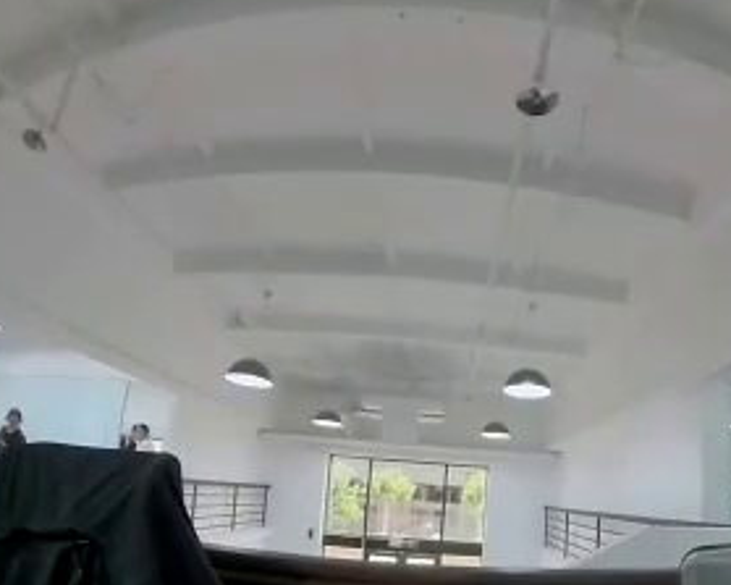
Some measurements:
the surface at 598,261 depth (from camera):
3.4 metres
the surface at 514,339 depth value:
4.5 metres
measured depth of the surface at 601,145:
2.5 metres
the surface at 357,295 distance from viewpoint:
4.6 metres
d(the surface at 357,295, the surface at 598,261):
2.6 metres
